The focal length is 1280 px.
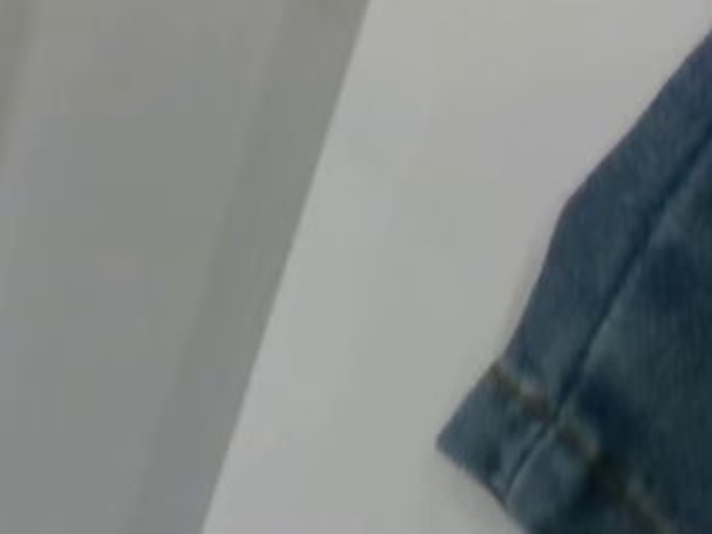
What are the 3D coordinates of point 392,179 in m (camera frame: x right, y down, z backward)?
(0.006, -0.016, -0.230)

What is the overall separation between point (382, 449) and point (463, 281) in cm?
3.2

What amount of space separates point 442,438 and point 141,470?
77 millimetres

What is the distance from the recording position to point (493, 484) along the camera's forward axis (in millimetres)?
201

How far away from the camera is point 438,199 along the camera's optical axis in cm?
22.2

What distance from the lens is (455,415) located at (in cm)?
20.6

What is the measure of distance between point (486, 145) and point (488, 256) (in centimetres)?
1.9

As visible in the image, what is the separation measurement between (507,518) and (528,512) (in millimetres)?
11

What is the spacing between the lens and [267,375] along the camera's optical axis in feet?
0.789

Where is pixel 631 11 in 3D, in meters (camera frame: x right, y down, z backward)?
(0.042, -0.039, -0.209)

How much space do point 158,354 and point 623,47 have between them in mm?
110

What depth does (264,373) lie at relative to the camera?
241 mm

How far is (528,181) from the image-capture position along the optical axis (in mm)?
213

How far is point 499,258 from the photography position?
21.3cm

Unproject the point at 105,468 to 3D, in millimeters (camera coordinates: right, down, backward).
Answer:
(-52, 42, -262)

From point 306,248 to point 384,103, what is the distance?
30 millimetres

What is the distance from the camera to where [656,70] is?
0.670ft

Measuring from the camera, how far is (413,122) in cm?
23.0
